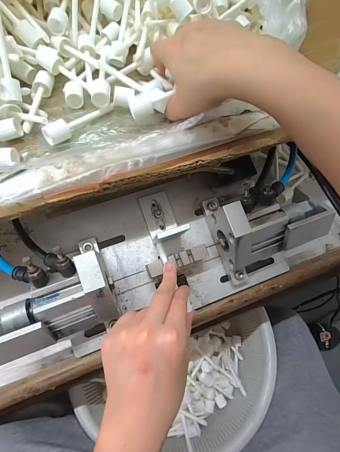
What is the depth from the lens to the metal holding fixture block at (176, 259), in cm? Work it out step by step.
Edge pixels: (147, 272), (207, 250)
True size parallel to the image plane ~ 7.1 cm
Size in the image = sqrt((207 - 147)**2 + (272 - 250)**2) = 64 px
Focal length ~ 270 px
Depth = focal length * true size / size in the image = 270 * 7.1 / 64 = 30.0 cm
